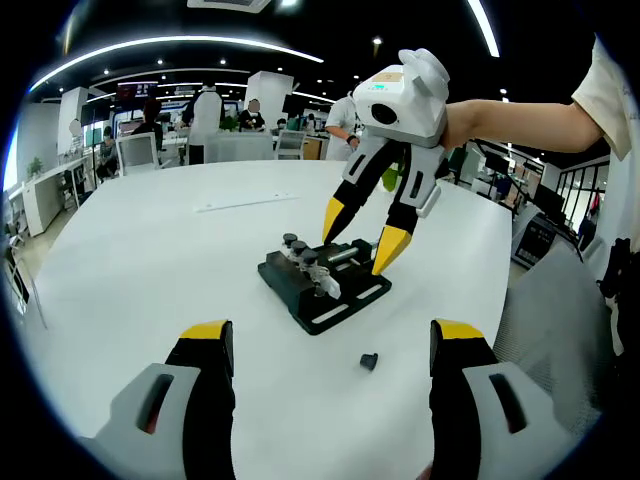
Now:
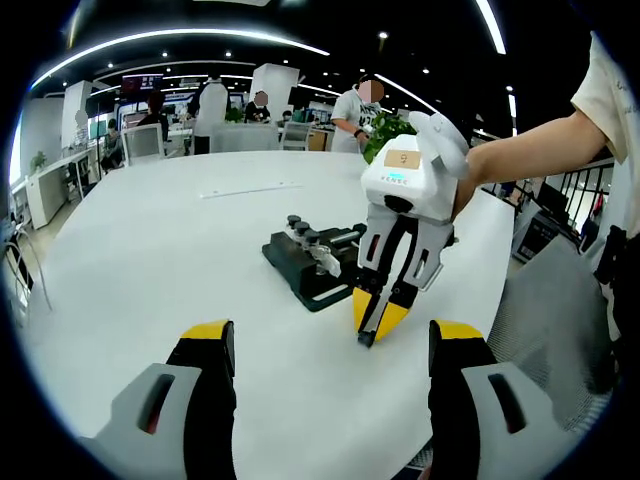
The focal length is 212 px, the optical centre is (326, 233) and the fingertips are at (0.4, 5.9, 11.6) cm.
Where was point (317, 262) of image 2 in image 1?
[315, 284]
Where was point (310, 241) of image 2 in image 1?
[308, 262]
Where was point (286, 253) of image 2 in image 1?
[283, 274]
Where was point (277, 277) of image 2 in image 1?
[274, 299]
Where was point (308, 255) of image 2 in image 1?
[306, 276]
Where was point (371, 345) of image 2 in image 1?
[374, 368]
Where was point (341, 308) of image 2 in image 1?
[341, 329]
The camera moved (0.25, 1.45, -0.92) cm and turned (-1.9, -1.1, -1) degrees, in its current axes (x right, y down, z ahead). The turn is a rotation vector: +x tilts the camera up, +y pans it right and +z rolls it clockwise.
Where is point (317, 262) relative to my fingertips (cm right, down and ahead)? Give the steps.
Match in image 1: (315, 284)
Lens distortion: too large to triangulate
Estimated depth ≈ 24.2 cm
Right of the camera = (x - centre x) * depth / focal length = (317 - 326) * 24.2 / 212 = -1.0 cm
Down from the camera = (y - centre y) * depth / focal length = (262 - 233) * 24.2 / 212 = 3.3 cm
From the fingertips = (right, down, depth) - fingertips = (-1.0, 3.3, 24.2) - (0.4, 5.9, 11.6) = (-1.4, -2.6, 12.6) cm
Between the fingers? no
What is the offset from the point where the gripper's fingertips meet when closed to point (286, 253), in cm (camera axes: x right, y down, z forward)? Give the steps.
Match in image 1: (283, 274)
Lens distortion: small
Corrected for the turn = (283, 274) rotated by (1.9, 1.1, 1) degrees = (287, 266)
Parallax in y = 266 - 253 = 13 px
Pixels from centre = 266 - 233 = 33 px
Depth = (focal length * move down - pixels from centre * move ahead) / parallax = (212 * 1.45 - 33 * (-0.92)) / 13 = (307.4 - (-30.36)) / 13 = 337.76 / 13 = 26.0 cm
Right of the camera = (x - centre x) * depth / focal length = (286 - 326) * 26.0 / 212 = -4.9 cm
Down from the camera = (y - centre y) * depth / focal length = (253 - 233) * 26.0 / 212 = 2.5 cm
From the fingertips = (right, down, depth) - fingertips = (-4.9, 2.5, 26.0) - (0.4, 5.9, 11.6) = (-5.3, -3.4, 14.4) cm
Between the fingers? no
